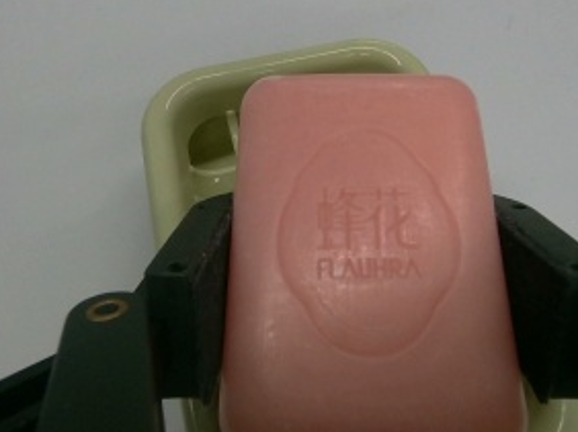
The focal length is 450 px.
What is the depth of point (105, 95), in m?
0.163
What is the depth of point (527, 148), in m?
0.160
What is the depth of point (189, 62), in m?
0.171
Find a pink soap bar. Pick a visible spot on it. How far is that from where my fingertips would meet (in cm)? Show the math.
Where the fingertips would meet: pixel (347, 230), depth ≈ 11.4 cm
Pink soap bar: pixel (372, 361), depth ≈ 6.5 cm
Forward = object depth - fingertip depth = 6.5 - 11.4 = -4.9 cm
Right of the fingertips ≈ 0.0 cm
Down from the fingertips ≈ 1.6 cm
Straight-line distance = √(forward² + right² + down²) = √((-4.9)² + 0.0² + 1.6²) = 5.2 cm
